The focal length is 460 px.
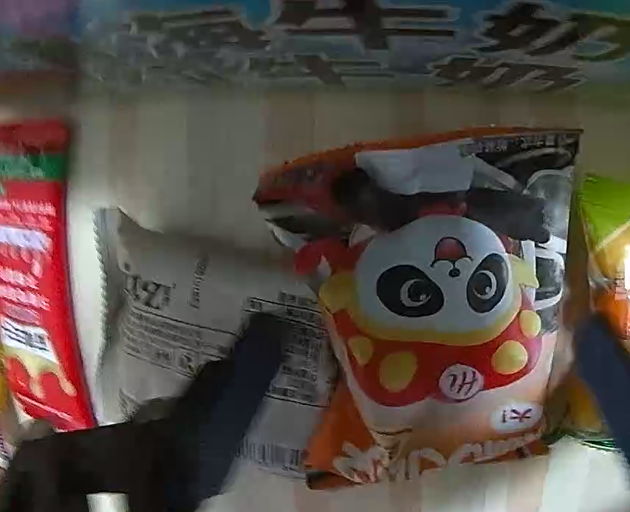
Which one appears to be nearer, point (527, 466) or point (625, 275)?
point (625, 275)

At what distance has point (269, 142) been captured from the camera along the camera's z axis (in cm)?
13.2

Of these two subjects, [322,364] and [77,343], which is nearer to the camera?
[322,364]

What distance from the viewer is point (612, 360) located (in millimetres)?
79

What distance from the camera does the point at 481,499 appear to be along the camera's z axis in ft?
0.457

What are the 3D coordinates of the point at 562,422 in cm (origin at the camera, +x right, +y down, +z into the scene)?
(7.5, 5.6, 12.2)

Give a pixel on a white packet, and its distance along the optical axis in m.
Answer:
[181, 319], 0.139 m

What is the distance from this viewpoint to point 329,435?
13.2 cm

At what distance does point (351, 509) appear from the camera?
150 mm

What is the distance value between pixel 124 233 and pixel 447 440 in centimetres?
11.9

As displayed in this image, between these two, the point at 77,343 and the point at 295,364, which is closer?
the point at 295,364

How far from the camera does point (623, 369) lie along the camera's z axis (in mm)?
74

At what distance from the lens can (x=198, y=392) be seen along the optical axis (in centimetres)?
8.5

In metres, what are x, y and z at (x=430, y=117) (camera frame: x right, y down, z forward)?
(0.033, -0.040, 0.123)

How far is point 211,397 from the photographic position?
3.31 inches

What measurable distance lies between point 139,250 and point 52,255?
0.047m

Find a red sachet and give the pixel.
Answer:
(24, 282)

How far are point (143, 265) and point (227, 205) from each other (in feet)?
0.117

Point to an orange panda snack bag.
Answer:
(434, 319)

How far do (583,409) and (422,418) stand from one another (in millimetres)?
51
